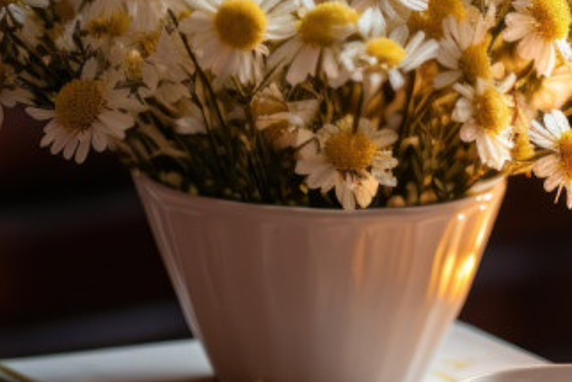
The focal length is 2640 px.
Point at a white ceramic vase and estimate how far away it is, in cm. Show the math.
Pixel: (318, 290)
Edges: (173, 283), (468, 294)
Span in pixels = sqrt((468 - 173)**2 + (294 - 283)**2) = 295 px
Real span ~ 11.5 cm
Distance = focal length * real span / span in pixels = 2640 * 11.5 / 295 = 102.9 cm
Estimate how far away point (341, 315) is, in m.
1.024
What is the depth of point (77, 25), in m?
0.993
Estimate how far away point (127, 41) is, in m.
0.968
